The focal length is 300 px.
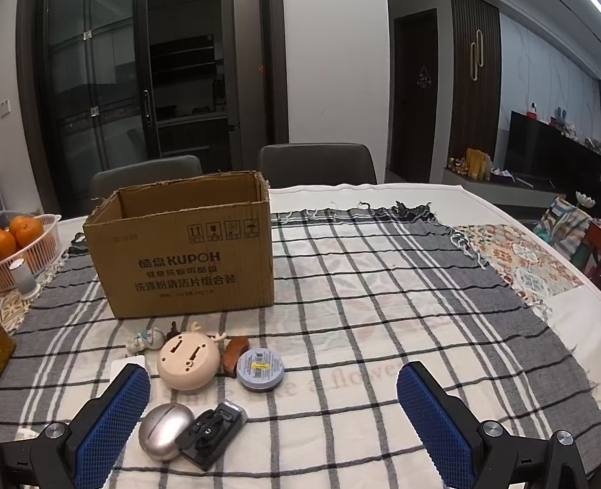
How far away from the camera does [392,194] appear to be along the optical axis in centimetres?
81.6

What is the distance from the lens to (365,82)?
58.12 inches

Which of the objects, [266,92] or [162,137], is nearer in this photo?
[266,92]

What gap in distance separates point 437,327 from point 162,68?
3.811 m

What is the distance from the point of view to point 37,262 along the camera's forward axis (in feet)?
1.484

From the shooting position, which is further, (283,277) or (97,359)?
(283,277)

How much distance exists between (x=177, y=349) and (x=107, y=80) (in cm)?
169.5

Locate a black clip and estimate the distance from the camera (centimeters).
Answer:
[210, 436], 20.6 centimeters

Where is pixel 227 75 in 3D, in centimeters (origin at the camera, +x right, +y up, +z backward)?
(-39.5, 100.2, -153.2)

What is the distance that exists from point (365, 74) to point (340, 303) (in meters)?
1.500

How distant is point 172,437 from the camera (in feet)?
0.667

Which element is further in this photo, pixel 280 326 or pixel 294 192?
pixel 294 192

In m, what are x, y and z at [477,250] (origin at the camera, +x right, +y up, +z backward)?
(0.366, -0.003, -0.548)

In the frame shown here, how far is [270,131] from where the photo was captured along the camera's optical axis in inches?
64.50

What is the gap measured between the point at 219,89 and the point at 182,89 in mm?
453

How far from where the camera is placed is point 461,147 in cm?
256.5

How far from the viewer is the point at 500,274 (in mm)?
473

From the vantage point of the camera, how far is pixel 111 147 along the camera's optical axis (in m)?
1.444
